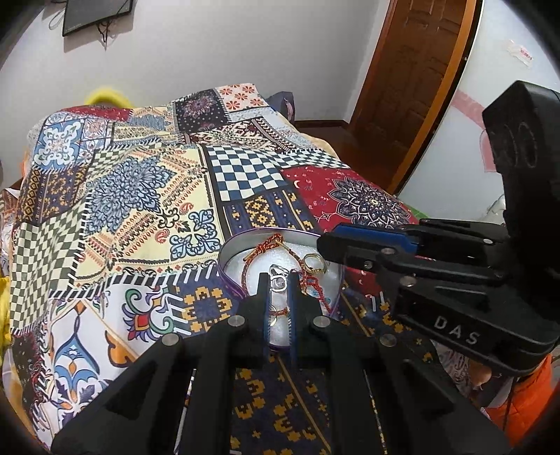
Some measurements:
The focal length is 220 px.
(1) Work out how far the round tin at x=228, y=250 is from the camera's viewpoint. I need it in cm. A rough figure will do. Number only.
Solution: 17
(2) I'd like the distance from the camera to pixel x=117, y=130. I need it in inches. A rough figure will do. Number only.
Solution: 13
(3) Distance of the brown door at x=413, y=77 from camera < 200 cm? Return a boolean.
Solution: true
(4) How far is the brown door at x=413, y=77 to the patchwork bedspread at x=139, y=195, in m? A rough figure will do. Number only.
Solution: 1.92
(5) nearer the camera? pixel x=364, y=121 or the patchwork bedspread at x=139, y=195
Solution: patchwork bedspread at x=139, y=195
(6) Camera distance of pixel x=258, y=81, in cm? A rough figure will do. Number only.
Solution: 123
